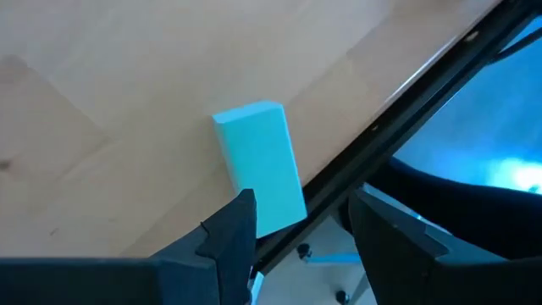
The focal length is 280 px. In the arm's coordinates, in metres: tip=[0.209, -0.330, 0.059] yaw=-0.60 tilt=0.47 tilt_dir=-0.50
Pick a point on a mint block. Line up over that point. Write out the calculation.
Mint block: pixel (260, 165)
Where the gripper would land: (256, 170)
Error right in the picture: about 0.002 m
Error up in the picture: about 0.003 m
Picture right, in the arm's axes = (cos(yaw), sin(yaw)) = (cos(-0.60), sin(-0.60)) = (0.825, -0.565)
Picture up, in the arm's axes = (-sin(yaw), cos(yaw)) = (0.565, 0.825)
Move = error right * picture right + error up * picture up = 0.002 * (0.825, -0.565) + 0.003 * (0.565, 0.825) = (0.003, 0.001) m
Goal = tip + move = (0.209, -0.330) + (0.003, 0.001) = (0.212, -0.329) m
Distance to move = sqrt(0.003^2 + 0.001^2) = 0.003 m
Lined up already (within 0.02 m)? 0.003 < 0.02, so yes
